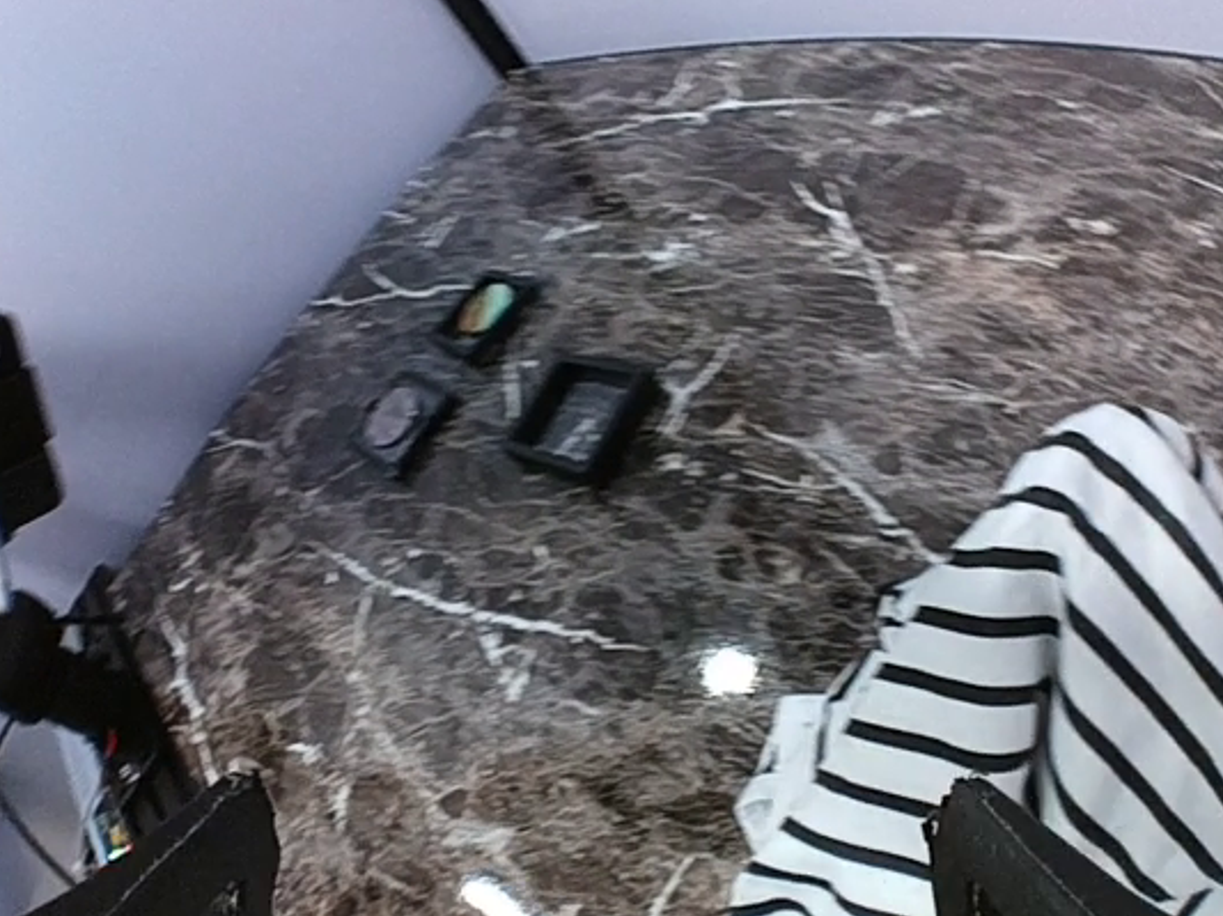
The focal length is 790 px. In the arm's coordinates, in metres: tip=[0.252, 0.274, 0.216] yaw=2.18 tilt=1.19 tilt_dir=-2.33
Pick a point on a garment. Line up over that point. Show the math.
Garment: pixel (1102, 660)
Spot straight below the gripper: (839, 900)
Error right in the picture ≈ 0.085 m
Error up in the picture ≈ 0.043 m
Picture right, in the arm's axes = (cos(yaw), sin(yaw)) = (cos(2.18), sin(2.18)) = (-0.572, 0.820)
Picture up, in the arm's axes = (-sin(yaw), cos(yaw)) = (-0.820, -0.572)
Move = error right × picture right + error up × picture up = 0.085 × (-0.572, 0.820) + 0.043 × (-0.820, -0.572) = (-0.084, 0.045) m
Goal = tip + move = (0.252, 0.274) + (-0.084, 0.045) = (0.168, 0.319) m
Distance to move = √((-0.084)² + 0.045²) = 0.095 m
Lined up to begin with (within 0.02 m)? 0.095 ≥ 0.02, so no
